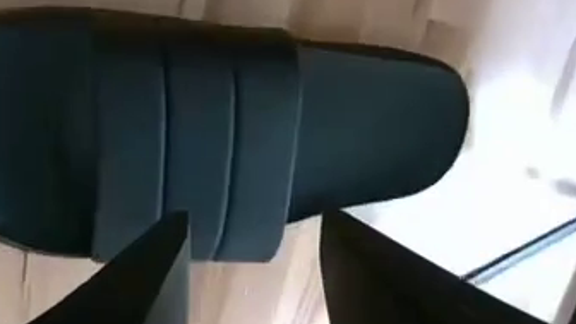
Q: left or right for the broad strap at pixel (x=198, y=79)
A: Left.
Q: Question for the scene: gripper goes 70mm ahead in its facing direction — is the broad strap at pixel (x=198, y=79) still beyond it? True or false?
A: True.
